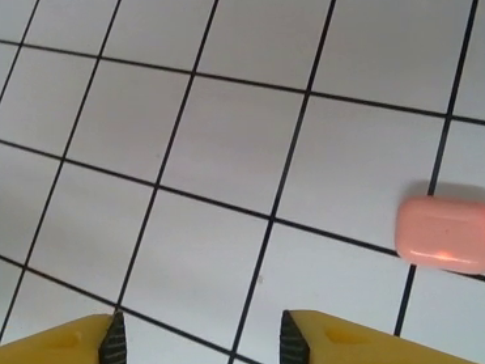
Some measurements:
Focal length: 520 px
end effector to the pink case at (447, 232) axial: 7.6 inches.
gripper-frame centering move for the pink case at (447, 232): Right: 6.1 inches, then down: 4.5 inches.
